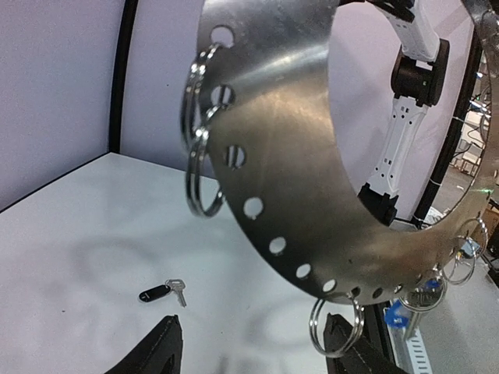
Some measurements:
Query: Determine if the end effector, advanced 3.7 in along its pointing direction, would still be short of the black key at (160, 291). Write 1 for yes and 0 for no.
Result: 1
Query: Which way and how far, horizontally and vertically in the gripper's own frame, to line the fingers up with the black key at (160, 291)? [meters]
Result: You'd move 0.124 m to the left and 0.191 m down.
